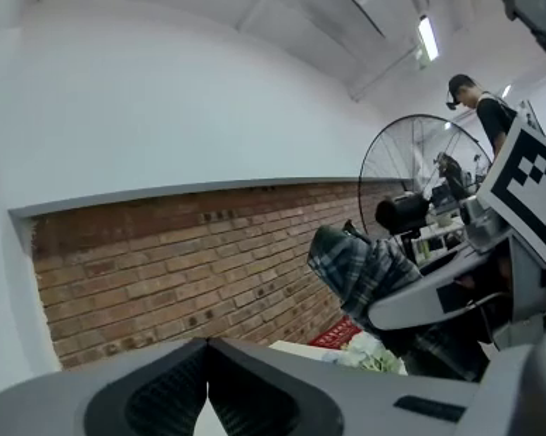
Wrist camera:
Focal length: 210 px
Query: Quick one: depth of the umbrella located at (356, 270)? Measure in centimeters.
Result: 19.0 centimeters
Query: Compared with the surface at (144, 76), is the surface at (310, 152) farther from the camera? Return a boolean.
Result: true
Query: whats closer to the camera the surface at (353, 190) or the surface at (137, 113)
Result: the surface at (137, 113)
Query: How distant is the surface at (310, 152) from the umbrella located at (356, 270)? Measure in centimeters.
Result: 144.4 centimeters
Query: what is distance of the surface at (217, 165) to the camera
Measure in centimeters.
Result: 91.0 centimeters
